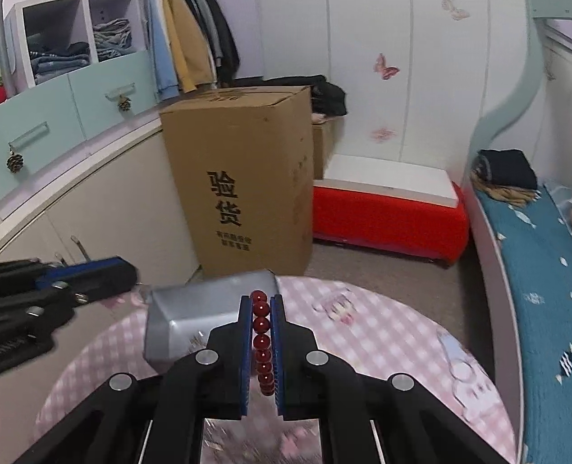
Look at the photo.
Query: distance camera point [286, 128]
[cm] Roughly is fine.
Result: 77
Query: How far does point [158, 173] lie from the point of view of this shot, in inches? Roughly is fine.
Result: 36
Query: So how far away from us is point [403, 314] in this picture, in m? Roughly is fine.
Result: 0.32
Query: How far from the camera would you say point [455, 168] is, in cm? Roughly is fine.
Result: 128
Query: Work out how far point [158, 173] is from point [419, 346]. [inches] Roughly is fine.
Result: 37
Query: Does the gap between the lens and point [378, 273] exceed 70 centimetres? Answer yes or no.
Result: Yes.
